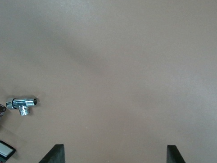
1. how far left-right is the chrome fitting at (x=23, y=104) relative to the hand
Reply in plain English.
Roughly 21.5 cm left for the chrome fitting at (x=23, y=104).
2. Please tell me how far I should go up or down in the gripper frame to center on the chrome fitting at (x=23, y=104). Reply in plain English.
Looks like 0.9 cm up.
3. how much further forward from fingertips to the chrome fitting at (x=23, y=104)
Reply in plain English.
About 21.3 cm.
